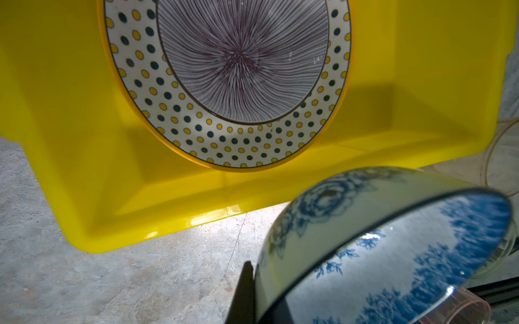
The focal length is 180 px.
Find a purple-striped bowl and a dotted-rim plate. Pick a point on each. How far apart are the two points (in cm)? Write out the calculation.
Purple-striped bowl: pixel (241, 56), depth ~ 13.9 cm
Dotted-rim plate: pixel (224, 140), depth ~ 15.8 cm
Difference in the image plane ~ 6.0 cm
Depth difference = 15.8 - 13.9 = 1.9 cm
Distance = sqrt(difference in the image plane**2 + depth difference**2) = sqrt(6.0**2 + 1.9**2) = 6.3 cm
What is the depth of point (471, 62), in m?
0.17
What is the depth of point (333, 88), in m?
0.16
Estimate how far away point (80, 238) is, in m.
0.12
